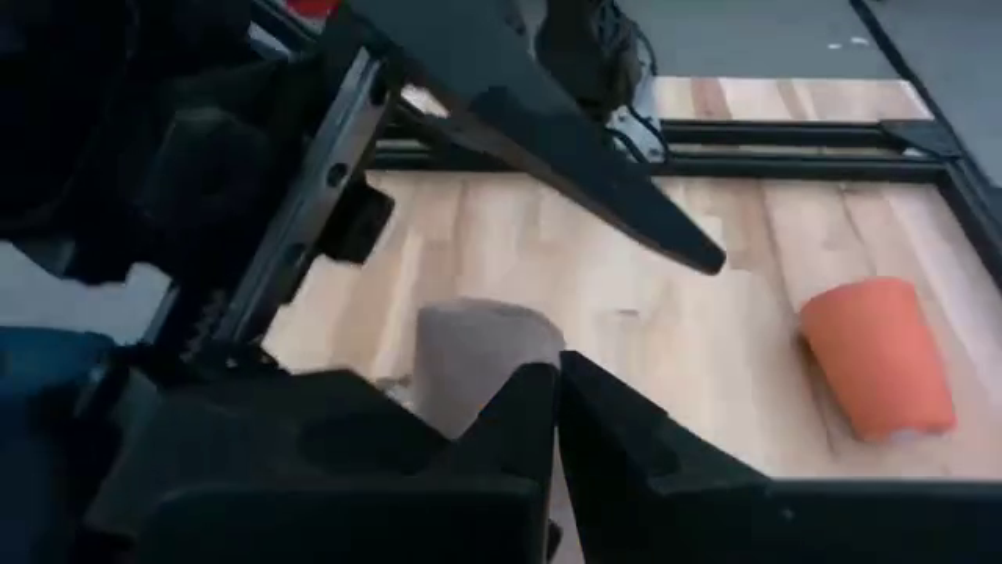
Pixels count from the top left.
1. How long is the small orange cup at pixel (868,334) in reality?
Approximately 0.104 metres.
